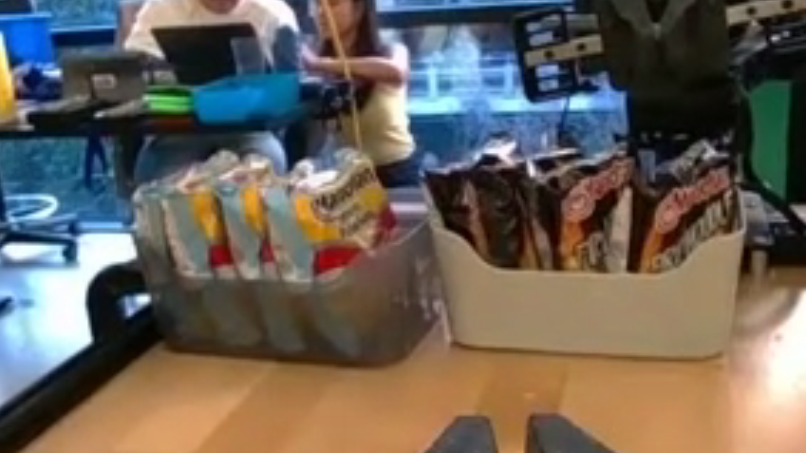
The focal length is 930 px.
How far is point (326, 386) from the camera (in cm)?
57.4
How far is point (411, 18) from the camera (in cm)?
324.9
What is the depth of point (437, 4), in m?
3.23
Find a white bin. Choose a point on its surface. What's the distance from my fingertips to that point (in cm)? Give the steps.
Where the fingertips would meet: pixel (503, 450), depth ≈ 11.0 cm
White bin: pixel (559, 311), depth ≈ 58.8 cm
Ahead = object depth − fingertip depth = 58.8 − 11.0 = 47.8 cm
Right of the fingertips ≈ 8.0 cm
Down from the fingertips ≈ -0.4 cm
Straight-line distance = √(ahead² + right² + down²) = √(47.8² + 8.0² + (-0.4)²) = 48.5 cm
